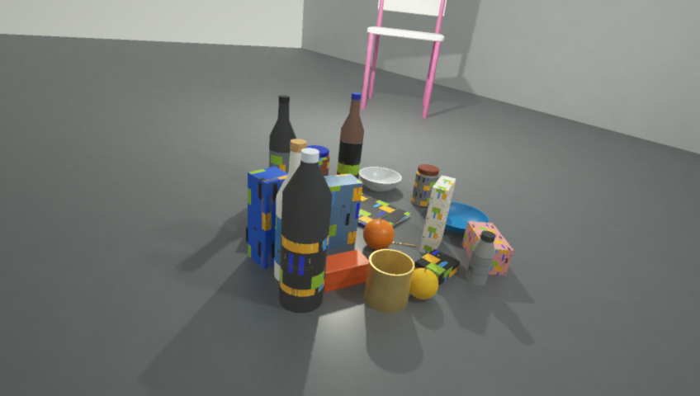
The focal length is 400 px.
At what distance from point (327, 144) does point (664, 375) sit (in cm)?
132.2

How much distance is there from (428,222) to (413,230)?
14.2 cm

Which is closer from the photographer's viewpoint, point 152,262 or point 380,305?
point 380,305

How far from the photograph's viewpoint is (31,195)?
3.449 feet

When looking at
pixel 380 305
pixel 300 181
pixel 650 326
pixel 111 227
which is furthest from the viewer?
pixel 111 227

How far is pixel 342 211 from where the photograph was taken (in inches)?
36.96

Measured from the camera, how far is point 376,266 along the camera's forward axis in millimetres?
831

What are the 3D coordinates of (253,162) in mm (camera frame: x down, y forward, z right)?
(-127, 1430, -351)

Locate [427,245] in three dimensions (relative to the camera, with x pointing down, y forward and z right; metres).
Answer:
(0.118, 0.982, 0.192)

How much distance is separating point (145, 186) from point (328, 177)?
23.58 inches

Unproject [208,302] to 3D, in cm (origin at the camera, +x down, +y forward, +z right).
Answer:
(20.0, 75.6, -27.1)

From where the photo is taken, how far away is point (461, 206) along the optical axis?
47.23 inches

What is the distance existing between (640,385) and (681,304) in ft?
1.183

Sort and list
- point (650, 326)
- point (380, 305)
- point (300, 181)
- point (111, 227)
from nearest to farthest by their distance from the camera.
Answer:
point (300, 181) → point (380, 305) → point (650, 326) → point (111, 227)

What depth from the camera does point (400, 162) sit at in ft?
5.269

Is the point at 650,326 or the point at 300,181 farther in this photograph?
the point at 650,326

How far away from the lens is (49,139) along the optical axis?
56.24 inches

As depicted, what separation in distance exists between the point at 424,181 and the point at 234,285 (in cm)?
64.5

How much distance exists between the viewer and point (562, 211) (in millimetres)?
1322

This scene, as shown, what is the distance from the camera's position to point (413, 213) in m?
1.195

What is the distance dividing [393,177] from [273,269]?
62.8 centimetres

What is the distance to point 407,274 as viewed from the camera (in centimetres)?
75.2

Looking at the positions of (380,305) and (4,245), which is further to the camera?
(4,245)
